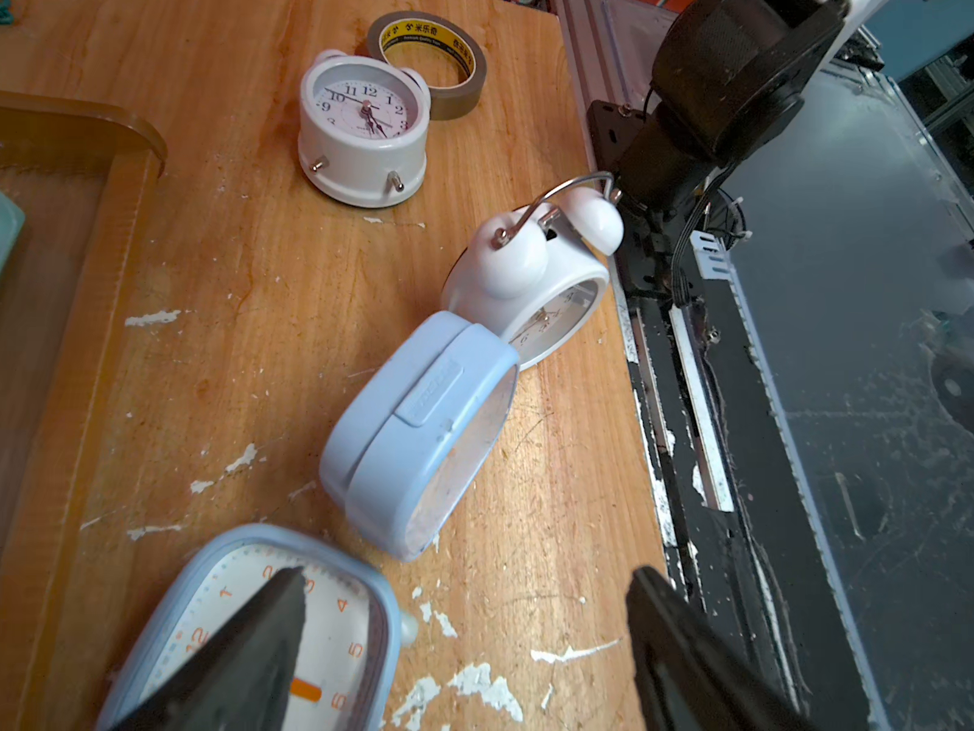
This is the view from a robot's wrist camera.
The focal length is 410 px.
(1) How do I reposition the tool tip sideways and up or down so it's aimed at the clock at pixel (363, 100)?
Solution: left 6.3 centimeters, then up 10.5 centimeters
(2) The clock at pixel (363, 100): how far in front of the fingers, along the direction the hand points?
Solution: approx. 24.5 centimeters
